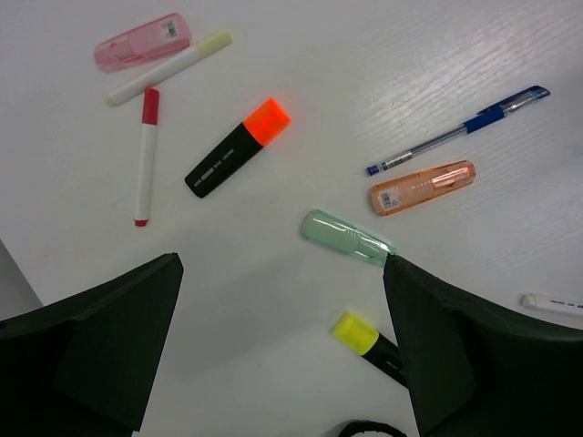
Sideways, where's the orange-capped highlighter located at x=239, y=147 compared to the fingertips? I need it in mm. 38 millimetres to the left.
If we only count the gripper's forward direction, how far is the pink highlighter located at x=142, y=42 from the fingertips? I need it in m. Around 0.220 metres forward.
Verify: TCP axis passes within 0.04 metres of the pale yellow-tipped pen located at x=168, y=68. no
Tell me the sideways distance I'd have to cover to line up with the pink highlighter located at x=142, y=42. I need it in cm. It comes to 11.8 centimetres to the left.
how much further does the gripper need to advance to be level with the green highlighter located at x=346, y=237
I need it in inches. 4.0 inches or so.
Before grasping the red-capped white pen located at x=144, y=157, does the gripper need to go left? yes
